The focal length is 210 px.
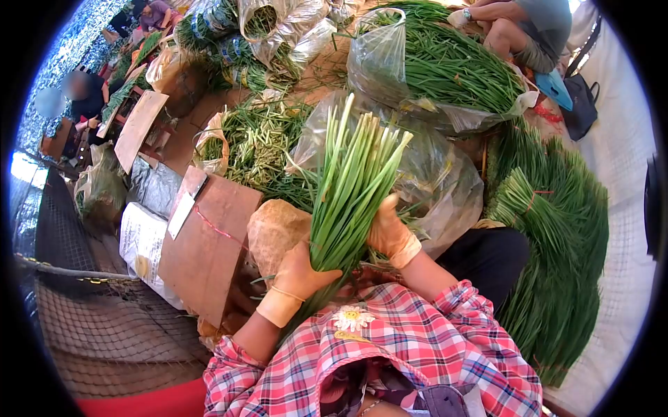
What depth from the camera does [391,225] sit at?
316 mm

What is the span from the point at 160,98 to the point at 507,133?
5.676 feet

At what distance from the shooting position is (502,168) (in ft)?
2.14

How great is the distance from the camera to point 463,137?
77.7cm

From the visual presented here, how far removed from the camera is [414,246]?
0.33 m

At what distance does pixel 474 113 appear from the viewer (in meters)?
0.44

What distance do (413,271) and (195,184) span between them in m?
0.71

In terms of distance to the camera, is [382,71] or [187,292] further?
[187,292]

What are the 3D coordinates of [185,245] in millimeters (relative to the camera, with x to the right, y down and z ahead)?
(-507, 128, 576)

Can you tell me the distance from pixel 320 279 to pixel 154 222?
0.91m

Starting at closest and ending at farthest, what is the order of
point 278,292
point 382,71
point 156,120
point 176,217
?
point 278,292
point 382,71
point 176,217
point 156,120

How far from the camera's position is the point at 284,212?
448 mm

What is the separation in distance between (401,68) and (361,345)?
1.766ft

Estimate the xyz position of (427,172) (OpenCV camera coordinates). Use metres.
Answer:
(0.304, -0.117, 0.659)

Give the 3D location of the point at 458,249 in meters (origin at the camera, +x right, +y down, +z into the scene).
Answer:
(0.315, 0.108, 0.483)

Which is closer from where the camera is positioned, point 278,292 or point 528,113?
point 278,292

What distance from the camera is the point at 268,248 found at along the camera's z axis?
41.2 centimetres

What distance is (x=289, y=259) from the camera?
0.33 meters

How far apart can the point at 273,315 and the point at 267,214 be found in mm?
220

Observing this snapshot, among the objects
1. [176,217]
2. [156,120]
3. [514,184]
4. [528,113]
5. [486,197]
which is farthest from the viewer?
[156,120]

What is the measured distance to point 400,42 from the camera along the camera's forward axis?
1.297 ft

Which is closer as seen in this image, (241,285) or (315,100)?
(241,285)

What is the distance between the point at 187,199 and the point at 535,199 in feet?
4.00
